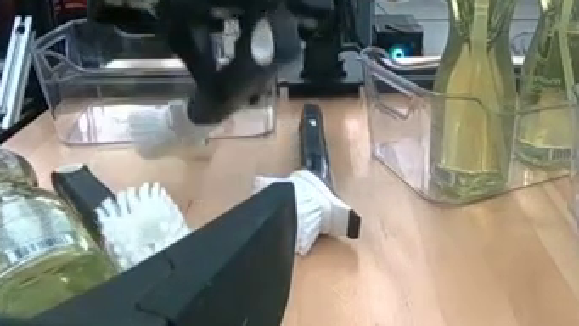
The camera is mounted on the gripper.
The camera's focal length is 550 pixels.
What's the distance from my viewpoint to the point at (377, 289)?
39.4 cm
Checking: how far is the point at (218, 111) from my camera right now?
42.7 cm
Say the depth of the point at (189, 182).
55.8 cm
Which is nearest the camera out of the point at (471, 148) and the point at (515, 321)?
the point at (515, 321)
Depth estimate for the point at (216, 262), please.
7.5 cm
